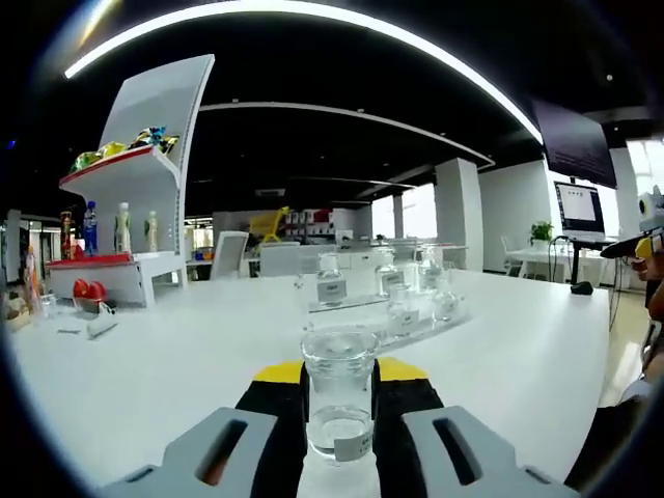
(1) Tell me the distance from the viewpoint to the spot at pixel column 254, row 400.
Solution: 6.2 cm
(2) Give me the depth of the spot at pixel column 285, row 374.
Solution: 8.6 cm
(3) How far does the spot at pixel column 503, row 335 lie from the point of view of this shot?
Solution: 29.6 cm
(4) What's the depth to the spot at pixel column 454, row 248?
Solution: 332.7 cm
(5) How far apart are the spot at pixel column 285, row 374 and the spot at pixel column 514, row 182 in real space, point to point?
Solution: 554.8 cm
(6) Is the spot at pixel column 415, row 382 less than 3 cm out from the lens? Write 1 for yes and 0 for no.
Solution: 0
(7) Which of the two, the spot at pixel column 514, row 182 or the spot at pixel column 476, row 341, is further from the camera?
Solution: the spot at pixel column 514, row 182
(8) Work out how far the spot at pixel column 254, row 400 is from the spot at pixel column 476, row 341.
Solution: 37.4 cm
